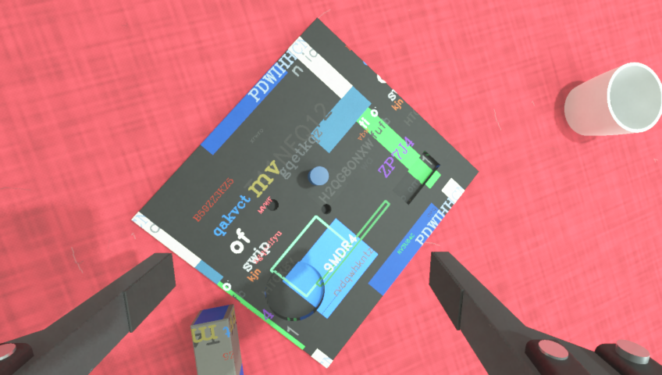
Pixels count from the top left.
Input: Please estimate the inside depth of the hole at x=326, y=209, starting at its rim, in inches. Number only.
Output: 0.3
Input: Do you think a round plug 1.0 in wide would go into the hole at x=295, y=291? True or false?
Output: true
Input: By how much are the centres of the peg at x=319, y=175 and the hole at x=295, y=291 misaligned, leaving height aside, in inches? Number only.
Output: 3.0
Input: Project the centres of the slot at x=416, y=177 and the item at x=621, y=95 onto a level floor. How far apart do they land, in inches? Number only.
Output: 6.2
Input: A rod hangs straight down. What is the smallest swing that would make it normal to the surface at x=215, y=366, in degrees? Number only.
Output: 0
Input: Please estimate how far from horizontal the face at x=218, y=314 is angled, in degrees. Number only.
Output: 90
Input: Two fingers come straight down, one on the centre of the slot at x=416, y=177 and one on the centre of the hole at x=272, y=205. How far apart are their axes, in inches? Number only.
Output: 3.9
